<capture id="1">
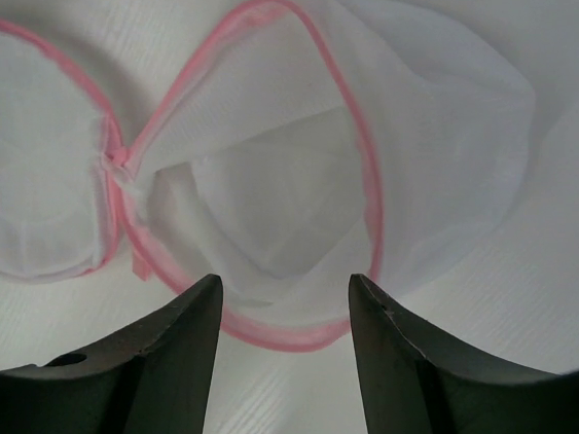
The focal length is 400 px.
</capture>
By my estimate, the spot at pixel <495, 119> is twenty centimetres from the camera.
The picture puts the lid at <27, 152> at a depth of twenty-six centimetres.
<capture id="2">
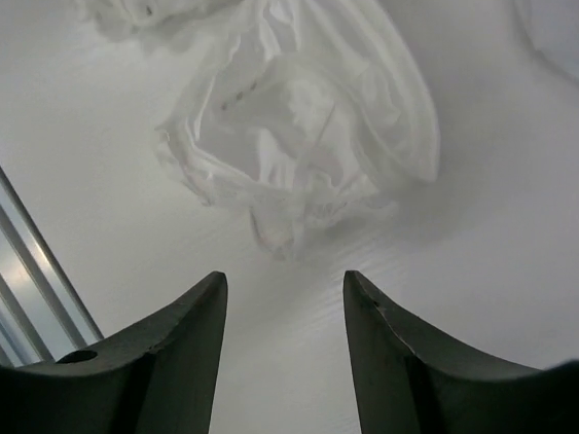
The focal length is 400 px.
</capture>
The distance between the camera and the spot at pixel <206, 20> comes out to twenty-six centimetres.
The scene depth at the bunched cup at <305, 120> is twenty-six centimetres.
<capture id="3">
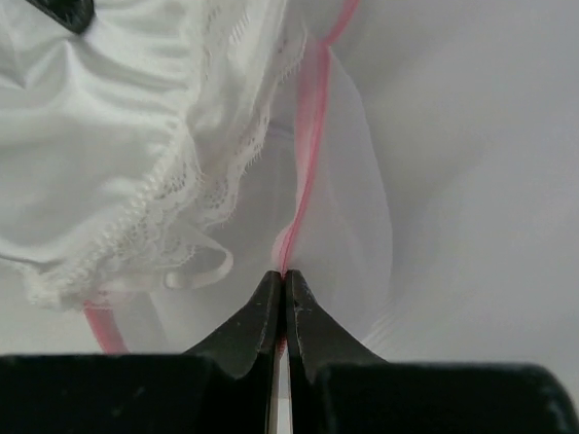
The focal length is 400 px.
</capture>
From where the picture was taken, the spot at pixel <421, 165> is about twenty-three centimetres away.
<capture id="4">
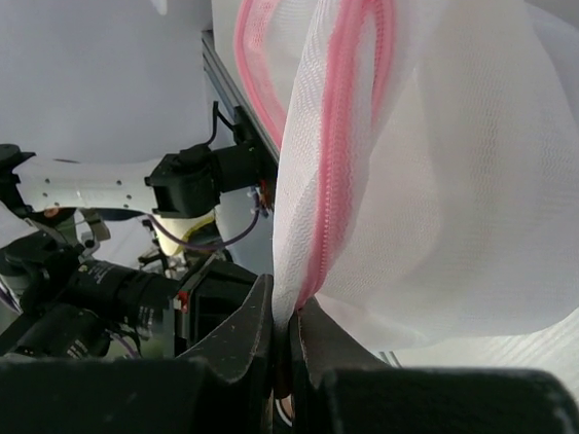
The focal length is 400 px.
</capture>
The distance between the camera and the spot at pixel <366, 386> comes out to three centimetres.
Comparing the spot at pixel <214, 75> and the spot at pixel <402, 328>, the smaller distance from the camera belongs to the spot at pixel <402, 328>.
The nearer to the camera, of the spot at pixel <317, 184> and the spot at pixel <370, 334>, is the spot at pixel <317, 184>.
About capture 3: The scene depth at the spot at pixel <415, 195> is twenty-three centimetres.
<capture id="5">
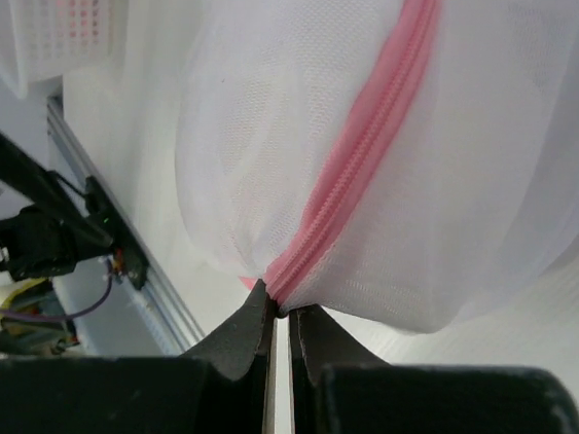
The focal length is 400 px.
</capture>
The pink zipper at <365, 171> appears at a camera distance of ten centimetres.
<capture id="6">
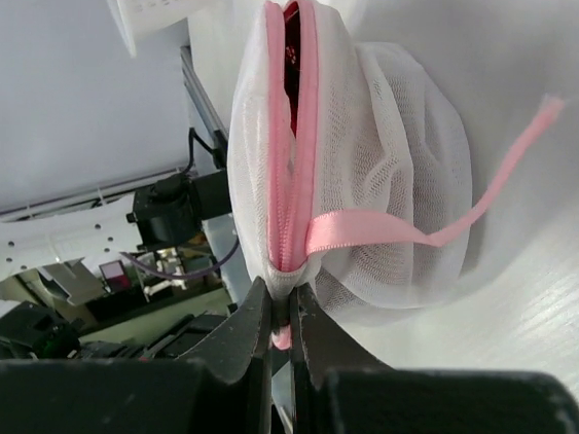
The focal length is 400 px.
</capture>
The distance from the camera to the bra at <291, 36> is fifteen centimetres.
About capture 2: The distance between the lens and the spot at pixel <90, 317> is thirty centimetres.
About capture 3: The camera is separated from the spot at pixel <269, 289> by twelve centimetres.
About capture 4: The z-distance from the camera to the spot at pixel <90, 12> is sixty-four centimetres.
